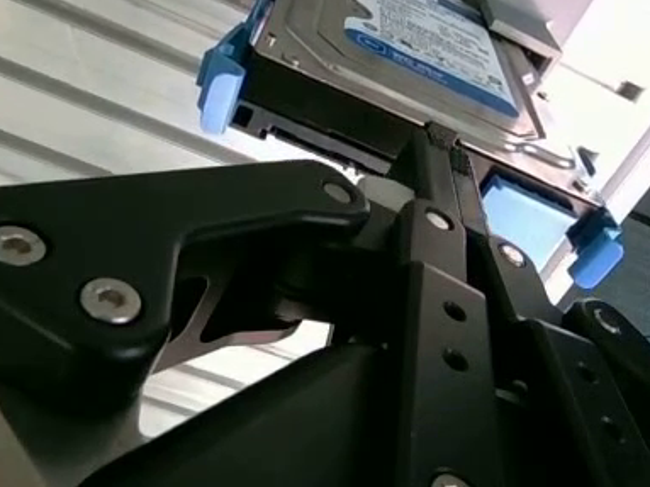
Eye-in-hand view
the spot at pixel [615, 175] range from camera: 14 in
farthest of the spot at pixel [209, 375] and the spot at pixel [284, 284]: The spot at pixel [209, 375]
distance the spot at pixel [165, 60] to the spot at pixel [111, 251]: 10 in
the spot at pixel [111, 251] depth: 3 in
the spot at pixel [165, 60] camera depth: 13 in
